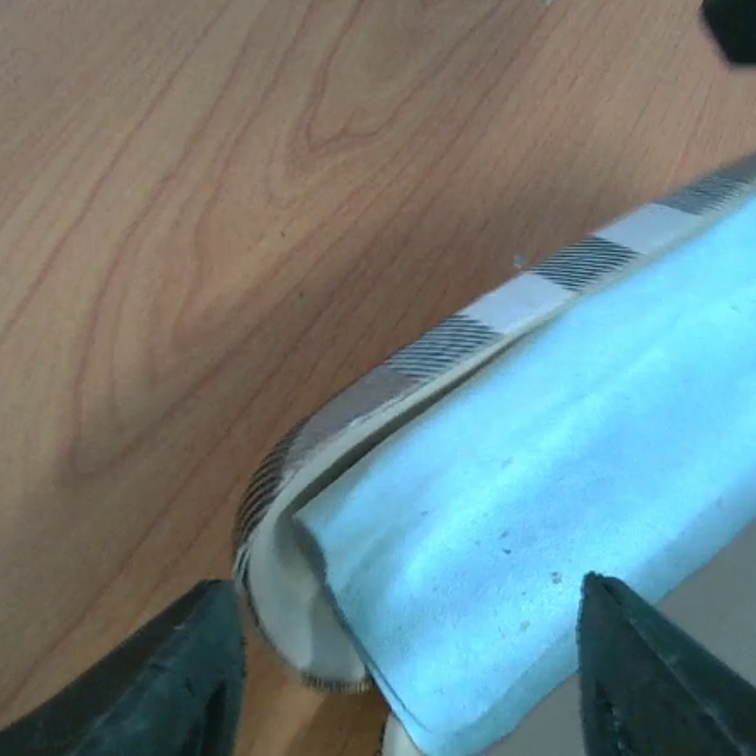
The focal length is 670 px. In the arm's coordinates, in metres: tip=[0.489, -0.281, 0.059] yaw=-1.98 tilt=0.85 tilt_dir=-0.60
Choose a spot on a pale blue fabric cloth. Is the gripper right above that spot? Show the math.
Pale blue fabric cloth: pixel (641, 426)
Going straight down, the gripper lands at: (382, 627)
Offset right in the picture ~ 0.056 m
Offset up in the picture ~ 0.040 m
Picture right, in the arm's axes = (cos(yaw), sin(yaw)) = (cos(-1.98), sin(-1.98)) = (-0.398, -0.917)
Picture up, in the arm's axes = (-sin(yaw), cos(yaw)) = (0.917, -0.398)
Move = offset right * picture right + offset up * picture up = 0.056 * (-0.398, -0.917) + 0.040 * (0.917, -0.398) = (0.014, -0.067) m
New position = tip + move = (0.489, -0.281) + (0.014, -0.067) = (0.503, -0.348) m
Length of the move = sqrt(0.014**2 + (-0.067)**2) = 0.068 m
Lined up (within 0.02 m)? 0.068 >= 0.02, so no
